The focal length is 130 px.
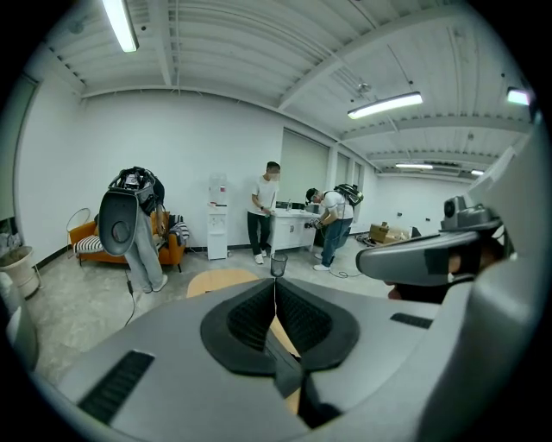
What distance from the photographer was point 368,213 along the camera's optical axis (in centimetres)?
425.4

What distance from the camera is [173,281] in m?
1.121

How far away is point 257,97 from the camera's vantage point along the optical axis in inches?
64.48

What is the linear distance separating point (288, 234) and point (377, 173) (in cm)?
466.3

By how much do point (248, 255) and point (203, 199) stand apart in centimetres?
112.6

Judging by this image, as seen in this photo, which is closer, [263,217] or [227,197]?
[227,197]

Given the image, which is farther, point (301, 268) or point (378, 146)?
point (378, 146)

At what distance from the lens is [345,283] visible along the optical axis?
146.8cm

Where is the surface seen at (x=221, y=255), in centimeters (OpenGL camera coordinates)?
(-79.9, -55.5, -178.9)

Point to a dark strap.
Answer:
[279,350]

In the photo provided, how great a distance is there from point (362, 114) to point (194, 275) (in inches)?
122.79

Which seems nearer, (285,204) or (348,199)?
(348,199)

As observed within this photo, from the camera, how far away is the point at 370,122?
187.8 centimetres

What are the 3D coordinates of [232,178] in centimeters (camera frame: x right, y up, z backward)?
(-67.3, 61.5, -192.7)

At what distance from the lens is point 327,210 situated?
5.681ft

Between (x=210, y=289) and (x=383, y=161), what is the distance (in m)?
4.977

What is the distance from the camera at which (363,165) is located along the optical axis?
11.980 feet

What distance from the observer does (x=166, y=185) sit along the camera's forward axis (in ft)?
4.855
